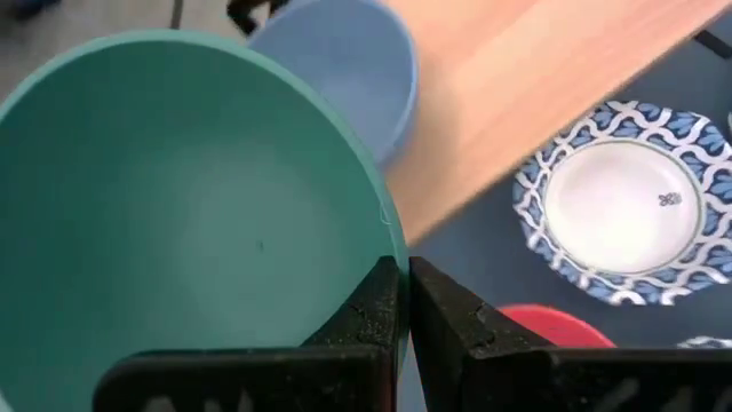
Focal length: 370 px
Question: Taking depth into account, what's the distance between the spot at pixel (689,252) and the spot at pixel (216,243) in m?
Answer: 0.381 meters

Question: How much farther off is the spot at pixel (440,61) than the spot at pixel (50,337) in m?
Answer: 0.167 meters

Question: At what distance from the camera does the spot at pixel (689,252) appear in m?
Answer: 0.319 meters

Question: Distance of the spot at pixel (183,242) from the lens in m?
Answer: 0.152 meters

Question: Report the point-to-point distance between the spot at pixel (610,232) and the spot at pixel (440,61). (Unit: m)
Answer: 0.230 meters

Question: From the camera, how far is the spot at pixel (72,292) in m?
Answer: 0.139 meters

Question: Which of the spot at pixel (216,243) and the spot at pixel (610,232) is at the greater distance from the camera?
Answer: The spot at pixel (610,232)

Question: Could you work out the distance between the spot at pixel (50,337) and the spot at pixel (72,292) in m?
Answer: 0.016 meters

